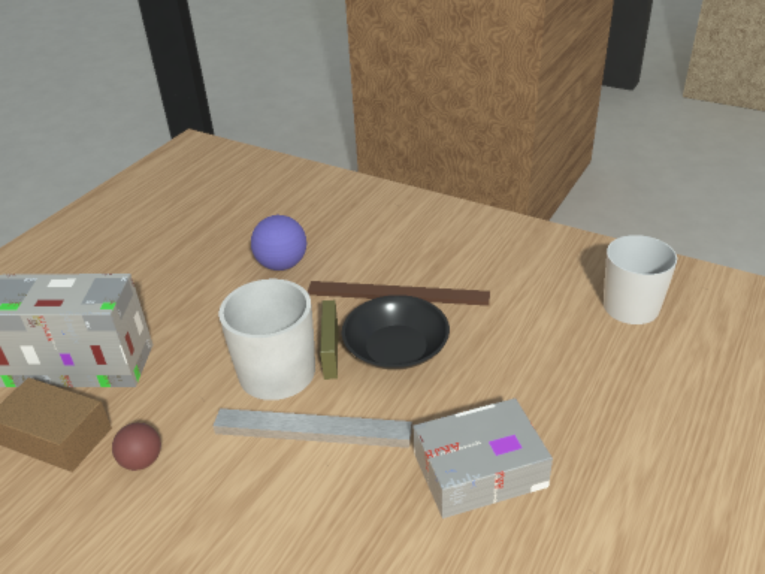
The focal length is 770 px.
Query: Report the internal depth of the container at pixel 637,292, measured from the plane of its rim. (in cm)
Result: roughly 7 centimeters
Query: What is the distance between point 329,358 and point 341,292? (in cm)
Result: roughly 14 centimeters
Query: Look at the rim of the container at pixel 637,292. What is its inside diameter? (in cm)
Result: roughly 7 centimeters
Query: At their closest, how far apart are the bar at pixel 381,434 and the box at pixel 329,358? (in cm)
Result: roughly 6 centimeters
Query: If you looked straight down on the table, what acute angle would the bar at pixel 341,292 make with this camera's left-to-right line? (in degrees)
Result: roughly 8°
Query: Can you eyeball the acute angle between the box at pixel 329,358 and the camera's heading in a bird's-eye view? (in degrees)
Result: roughly 0°
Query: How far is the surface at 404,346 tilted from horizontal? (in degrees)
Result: roughly 0°
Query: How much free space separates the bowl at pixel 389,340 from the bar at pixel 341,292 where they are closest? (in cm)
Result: roughly 3 centimeters
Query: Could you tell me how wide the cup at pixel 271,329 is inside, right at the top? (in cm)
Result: roughly 8 centimeters
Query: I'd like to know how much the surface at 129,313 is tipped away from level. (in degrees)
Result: roughly 90°
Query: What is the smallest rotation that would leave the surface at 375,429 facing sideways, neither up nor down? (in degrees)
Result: roughly 88°
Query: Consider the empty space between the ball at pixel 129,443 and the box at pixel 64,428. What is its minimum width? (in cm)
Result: roughly 3 centimeters
